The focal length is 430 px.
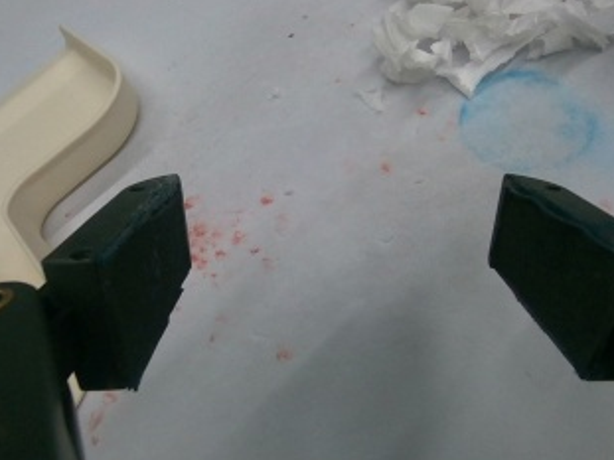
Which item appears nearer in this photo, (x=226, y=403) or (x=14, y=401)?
(x=14, y=401)

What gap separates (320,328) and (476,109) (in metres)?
0.101

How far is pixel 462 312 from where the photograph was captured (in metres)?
0.123

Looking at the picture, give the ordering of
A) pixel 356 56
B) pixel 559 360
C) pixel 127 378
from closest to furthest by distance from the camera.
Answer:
pixel 127 378 → pixel 559 360 → pixel 356 56

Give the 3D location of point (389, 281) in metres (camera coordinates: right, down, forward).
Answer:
(0.026, 0.016, 0.134)

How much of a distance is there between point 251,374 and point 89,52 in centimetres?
18.4

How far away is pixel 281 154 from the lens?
0.561ft

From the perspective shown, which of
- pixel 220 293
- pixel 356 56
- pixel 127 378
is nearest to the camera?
pixel 127 378

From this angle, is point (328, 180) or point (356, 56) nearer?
point (328, 180)

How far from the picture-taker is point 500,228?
0.319 feet

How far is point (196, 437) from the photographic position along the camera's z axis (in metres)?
0.124

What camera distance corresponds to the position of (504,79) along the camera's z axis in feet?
0.536

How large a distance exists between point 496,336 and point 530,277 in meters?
0.035

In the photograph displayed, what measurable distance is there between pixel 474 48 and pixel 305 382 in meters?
0.143

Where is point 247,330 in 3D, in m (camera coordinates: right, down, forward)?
(-0.019, 0.032, 0.137)

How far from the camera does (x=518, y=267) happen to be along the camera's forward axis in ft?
0.304

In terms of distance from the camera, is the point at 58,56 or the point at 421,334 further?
the point at 58,56

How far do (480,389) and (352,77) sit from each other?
0.132 metres

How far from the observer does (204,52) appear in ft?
0.719

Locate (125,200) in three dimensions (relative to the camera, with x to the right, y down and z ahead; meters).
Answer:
(-0.040, -0.006, 0.095)

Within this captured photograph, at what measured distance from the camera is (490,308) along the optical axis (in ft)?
0.400

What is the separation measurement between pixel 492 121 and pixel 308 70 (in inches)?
3.30

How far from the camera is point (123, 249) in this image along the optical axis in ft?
0.256
